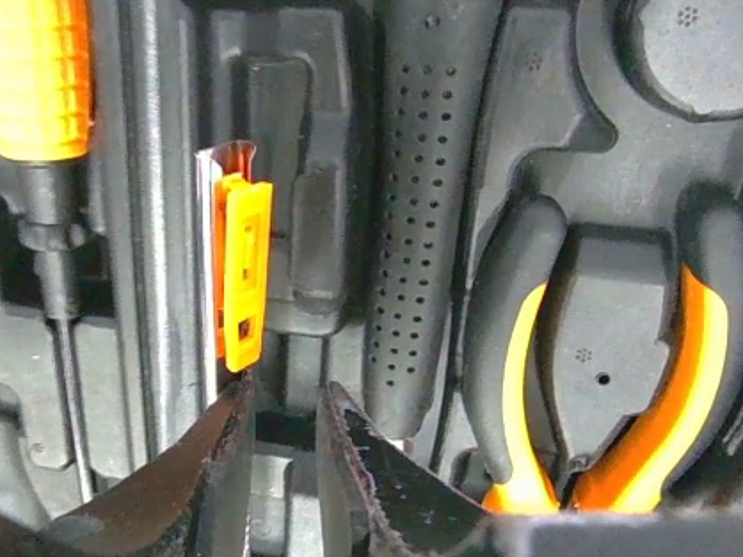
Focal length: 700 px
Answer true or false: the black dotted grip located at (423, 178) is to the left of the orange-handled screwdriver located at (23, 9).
false

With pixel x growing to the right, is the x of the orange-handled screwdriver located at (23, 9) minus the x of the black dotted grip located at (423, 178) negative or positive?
negative

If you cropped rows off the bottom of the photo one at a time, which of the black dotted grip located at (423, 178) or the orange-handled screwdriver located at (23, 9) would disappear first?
the black dotted grip

